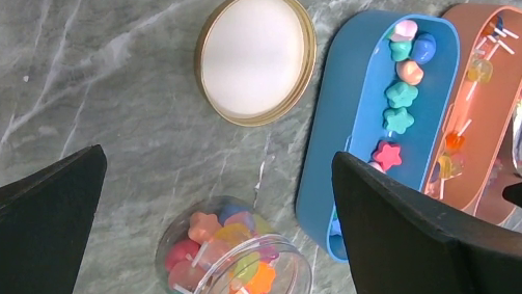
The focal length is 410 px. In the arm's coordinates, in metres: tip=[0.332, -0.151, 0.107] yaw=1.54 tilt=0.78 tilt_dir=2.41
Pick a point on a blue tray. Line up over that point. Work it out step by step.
Blue tray: pixel (359, 73)
Spot straight below the gripper: (130, 96)
Gap right in the picture ≈ 0.137 m
Gap up in the picture ≈ 0.006 m
Picture right, in the arm's axes = (cos(yaw), sin(yaw)) = (cos(1.54), sin(1.54)) = (0.031, 1.000)
Picture up, in the arm's axes = (-sin(yaw), cos(yaw)) = (-1.000, 0.031)
Move = gap right · picture right + gap up · picture up = 0.137 · (0.031, 1.000) + 0.006 · (-1.000, 0.031) = (-0.002, 0.137) m
New position = tip + move = (0.332, -0.151) + (-0.002, 0.137) = (0.330, -0.014) m
Distance to move = √((-0.002)² + 0.137²) = 0.137 m
Lined up to begin with (within 0.02 m)? 0.137 ≥ 0.02, so no
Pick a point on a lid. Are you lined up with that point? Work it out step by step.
Lid: pixel (255, 57)
Spot straight below the gripper: (130, 96)
Gap right in the picture ≈ 0.081 m
Gap up in the picture ≈ 0.014 m
Picture right, in the arm's axes = (cos(yaw), sin(yaw)) = (cos(1.54), sin(1.54)) = (0.031, 1.000)
Picture up, in the arm's axes = (-sin(yaw), cos(yaw)) = (-1.000, 0.031)
Move = gap right · picture right + gap up · picture up = 0.081 · (0.031, 1.000) + 0.014 · (-1.000, 0.031) = (-0.011, 0.081) m
New position = tip + move = (0.332, -0.151) + (-0.011, 0.081) = (0.321, -0.070) m
Distance to move = √((-0.011)² + 0.081²) = 0.082 m
Lined up (within 0.02 m)? 0.082 ≥ 0.02, so no
